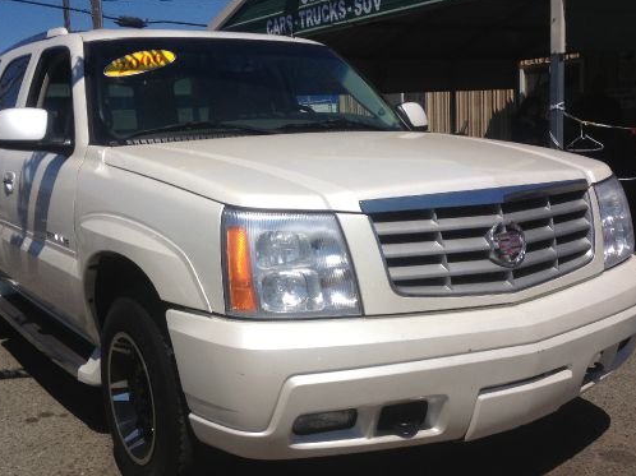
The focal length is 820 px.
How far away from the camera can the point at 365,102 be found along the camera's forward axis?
15.0 ft

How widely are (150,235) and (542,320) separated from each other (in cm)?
139

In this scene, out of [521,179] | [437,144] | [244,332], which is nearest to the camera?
[244,332]

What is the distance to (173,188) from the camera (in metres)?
2.86

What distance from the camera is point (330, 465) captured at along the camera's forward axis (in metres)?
3.55

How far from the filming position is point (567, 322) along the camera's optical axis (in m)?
2.89

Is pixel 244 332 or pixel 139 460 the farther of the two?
pixel 139 460

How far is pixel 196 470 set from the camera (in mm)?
2916

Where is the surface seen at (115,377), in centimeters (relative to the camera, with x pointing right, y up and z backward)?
(-82, -57, -328)

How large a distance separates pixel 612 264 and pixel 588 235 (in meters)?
0.20

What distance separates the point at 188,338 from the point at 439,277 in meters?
0.85

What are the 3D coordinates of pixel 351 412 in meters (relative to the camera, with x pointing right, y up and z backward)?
(0.11, -0.55, -2.58)

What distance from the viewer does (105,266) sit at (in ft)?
10.8

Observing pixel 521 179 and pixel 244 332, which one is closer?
pixel 244 332

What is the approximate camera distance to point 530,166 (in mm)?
3183

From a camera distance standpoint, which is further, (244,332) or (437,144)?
(437,144)

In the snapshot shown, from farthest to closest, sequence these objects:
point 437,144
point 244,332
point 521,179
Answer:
point 437,144, point 521,179, point 244,332

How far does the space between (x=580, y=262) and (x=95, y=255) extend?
1896 millimetres

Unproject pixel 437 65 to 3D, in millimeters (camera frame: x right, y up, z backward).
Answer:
(1804, 2608, -12548)

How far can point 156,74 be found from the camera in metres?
3.88

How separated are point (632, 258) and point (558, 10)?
342cm

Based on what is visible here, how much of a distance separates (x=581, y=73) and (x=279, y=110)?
1033cm

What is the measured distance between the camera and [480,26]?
10.7 metres
